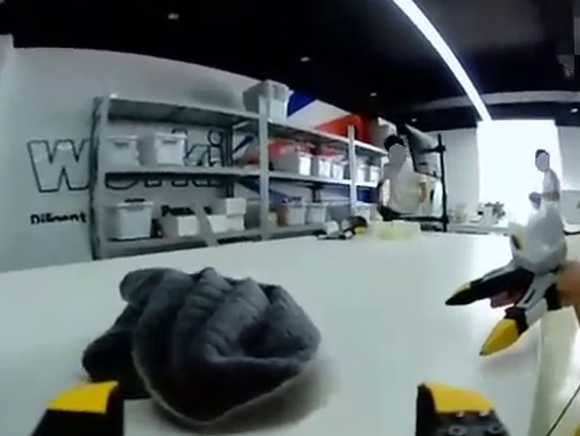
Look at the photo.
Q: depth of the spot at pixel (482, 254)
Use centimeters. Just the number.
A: 92.5
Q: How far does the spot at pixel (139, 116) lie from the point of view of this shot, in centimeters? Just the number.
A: 247.6
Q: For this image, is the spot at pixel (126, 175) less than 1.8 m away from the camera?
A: Nope
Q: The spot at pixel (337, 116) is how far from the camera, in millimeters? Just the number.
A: 5022
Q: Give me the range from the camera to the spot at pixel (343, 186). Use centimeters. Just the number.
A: 469.3
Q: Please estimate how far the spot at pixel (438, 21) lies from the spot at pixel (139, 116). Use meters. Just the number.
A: 3.397
